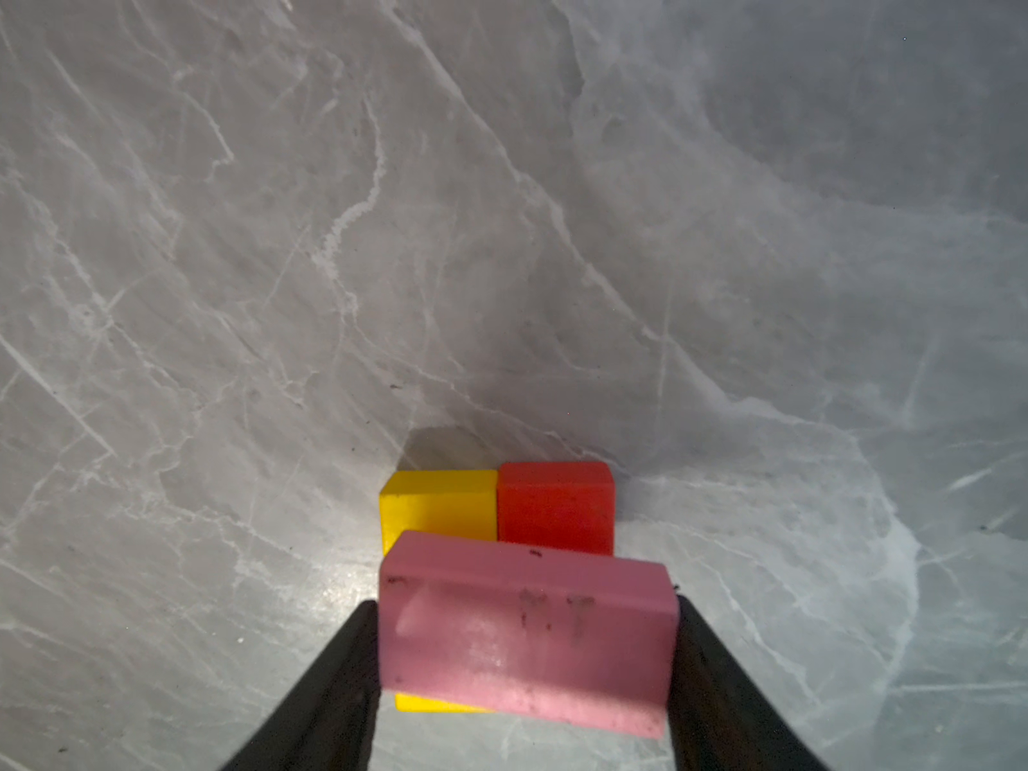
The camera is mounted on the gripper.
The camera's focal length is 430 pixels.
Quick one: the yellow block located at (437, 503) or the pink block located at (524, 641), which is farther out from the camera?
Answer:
yellow block
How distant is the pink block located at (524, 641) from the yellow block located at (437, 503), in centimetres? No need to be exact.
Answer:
4
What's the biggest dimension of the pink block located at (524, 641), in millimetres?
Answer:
59
